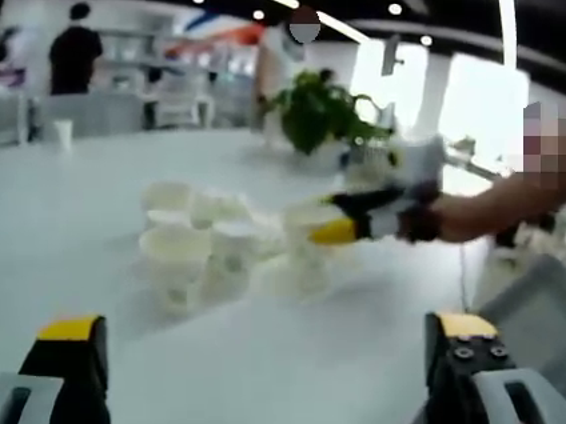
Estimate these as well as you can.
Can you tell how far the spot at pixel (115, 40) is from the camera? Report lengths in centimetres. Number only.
354.1
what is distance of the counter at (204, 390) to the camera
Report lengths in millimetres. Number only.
207
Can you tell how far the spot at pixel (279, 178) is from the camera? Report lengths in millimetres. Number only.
767
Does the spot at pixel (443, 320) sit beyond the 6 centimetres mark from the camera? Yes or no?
Yes
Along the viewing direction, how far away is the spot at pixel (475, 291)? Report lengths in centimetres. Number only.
40.8
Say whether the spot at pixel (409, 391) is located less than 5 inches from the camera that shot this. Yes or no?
No
